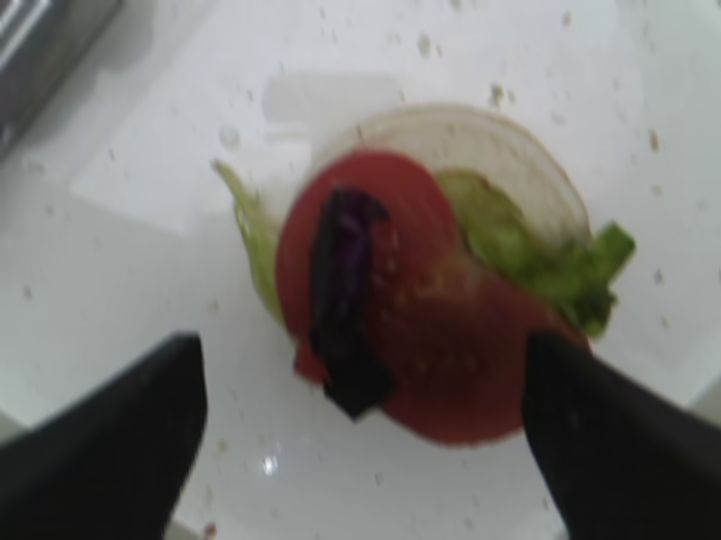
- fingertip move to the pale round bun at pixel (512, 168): Right: 1.6 inches, up: 1.4 inches, forward: 1.6 inches
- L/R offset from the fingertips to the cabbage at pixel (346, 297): Left: 0.2 inches
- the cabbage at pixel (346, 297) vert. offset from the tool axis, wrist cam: Up: 0.4 inches
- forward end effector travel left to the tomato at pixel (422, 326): 0.9 inches
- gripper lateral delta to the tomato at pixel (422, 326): Right: 0.6 inches
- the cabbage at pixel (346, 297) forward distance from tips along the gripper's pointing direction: 0.6 inches
